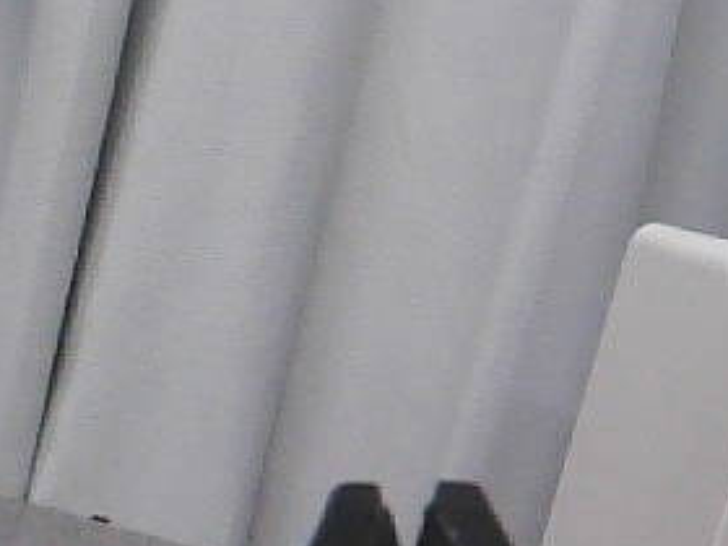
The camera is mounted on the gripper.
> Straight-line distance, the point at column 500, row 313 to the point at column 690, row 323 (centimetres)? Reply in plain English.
Straight-line distance, the point at column 500, row 313 to the point at column 690, row 323: 26.9 centimetres.
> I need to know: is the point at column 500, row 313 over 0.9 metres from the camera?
no
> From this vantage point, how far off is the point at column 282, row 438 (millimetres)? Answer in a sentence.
In camera coordinates, the point at column 282, row 438 has a depth of 643 millimetres.
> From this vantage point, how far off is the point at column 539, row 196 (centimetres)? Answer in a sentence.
The point at column 539, row 196 sits 60.3 centimetres from the camera.
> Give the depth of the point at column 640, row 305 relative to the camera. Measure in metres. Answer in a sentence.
Relative to the camera, the point at column 640, row 305 sits at a depth of 0.411 metres.
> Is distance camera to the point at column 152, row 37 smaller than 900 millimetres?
yes
